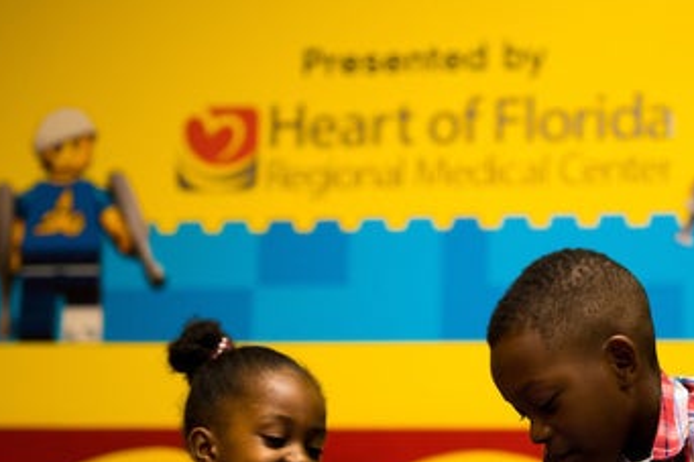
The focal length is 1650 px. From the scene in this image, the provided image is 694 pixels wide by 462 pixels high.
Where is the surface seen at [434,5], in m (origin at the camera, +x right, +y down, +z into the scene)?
(0.20, -0.50, 3.69)

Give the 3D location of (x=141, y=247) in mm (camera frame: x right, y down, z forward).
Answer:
(-458, 37, 3734)

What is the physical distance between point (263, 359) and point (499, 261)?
103 centimetres

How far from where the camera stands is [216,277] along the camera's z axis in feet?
12.1

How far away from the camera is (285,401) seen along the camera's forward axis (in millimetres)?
2524

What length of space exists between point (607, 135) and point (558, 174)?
0.44ft

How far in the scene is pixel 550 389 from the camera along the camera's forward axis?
6.63 feet

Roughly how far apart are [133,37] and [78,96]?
0.18 meters

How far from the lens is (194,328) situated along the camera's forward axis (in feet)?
8.98

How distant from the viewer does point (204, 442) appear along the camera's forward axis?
2569 mm

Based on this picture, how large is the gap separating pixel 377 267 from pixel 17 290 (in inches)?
33.1

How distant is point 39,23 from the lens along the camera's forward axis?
392cm

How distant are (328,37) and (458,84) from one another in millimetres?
323

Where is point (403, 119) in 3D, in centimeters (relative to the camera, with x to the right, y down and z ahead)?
(13, -25, 365)

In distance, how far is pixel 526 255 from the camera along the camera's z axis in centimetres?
350

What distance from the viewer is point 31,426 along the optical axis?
3730 millimetres

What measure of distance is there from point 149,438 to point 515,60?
1.15 meters

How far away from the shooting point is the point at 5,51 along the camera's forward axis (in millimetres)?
3935
